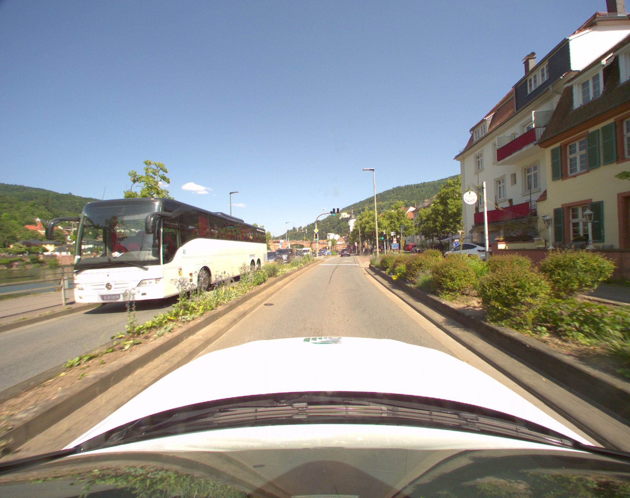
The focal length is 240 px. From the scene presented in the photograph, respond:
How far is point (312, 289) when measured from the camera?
29.3 ft

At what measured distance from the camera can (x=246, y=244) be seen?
14.2 metres

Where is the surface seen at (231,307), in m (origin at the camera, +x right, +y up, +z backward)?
(-1.96, -1.32, -5.25)

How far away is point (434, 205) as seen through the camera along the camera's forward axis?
3928 cm

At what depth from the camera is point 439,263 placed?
5.90m

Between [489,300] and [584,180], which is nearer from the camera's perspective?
[489,300]

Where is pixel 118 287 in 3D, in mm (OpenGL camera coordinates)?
(-5561, -1093, -6532)

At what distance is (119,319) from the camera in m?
6.23

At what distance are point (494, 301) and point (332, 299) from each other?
4.08 meters

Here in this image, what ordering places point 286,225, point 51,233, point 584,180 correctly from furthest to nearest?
point 286,225 > point 584,180 > point 51,233

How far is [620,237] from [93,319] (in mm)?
19497

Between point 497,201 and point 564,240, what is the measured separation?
5341 mm

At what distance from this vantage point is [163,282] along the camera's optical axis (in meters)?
6.79

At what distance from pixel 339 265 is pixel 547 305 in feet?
56.5

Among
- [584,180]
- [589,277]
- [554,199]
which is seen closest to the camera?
[589,277]

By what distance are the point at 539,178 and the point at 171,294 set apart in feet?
71.0

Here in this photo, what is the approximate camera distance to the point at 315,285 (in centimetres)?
984

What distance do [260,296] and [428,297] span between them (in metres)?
4.64

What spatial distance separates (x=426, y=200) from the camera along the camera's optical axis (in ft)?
214

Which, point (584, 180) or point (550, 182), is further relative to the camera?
point (550, 182)

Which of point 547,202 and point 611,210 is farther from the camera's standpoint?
point 547,202

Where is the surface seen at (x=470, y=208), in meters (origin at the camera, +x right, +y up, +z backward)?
(15.29, 3.91, -23.87)

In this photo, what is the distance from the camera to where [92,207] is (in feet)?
23.2
